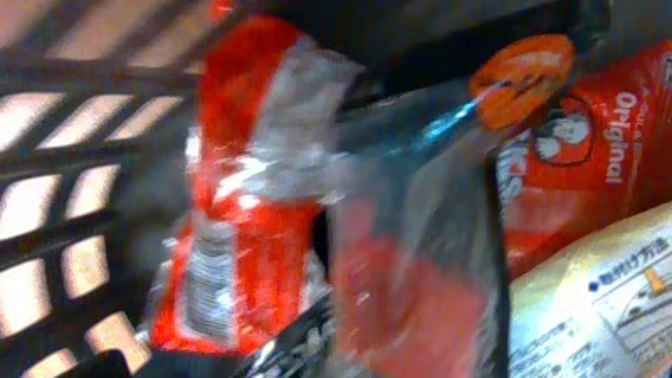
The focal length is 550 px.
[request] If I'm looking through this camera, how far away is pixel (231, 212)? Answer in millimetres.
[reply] about 143 millimetres
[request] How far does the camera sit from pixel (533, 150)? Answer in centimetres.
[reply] about 12.8 centimetres
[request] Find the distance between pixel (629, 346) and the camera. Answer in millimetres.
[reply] about 127 millimetres
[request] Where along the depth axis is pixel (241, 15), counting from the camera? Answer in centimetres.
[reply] about 13.7 centimetres
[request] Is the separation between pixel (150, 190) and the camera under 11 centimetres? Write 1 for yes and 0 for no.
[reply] 0
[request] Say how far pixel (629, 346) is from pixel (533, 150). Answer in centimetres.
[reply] about 5.5 centimetres
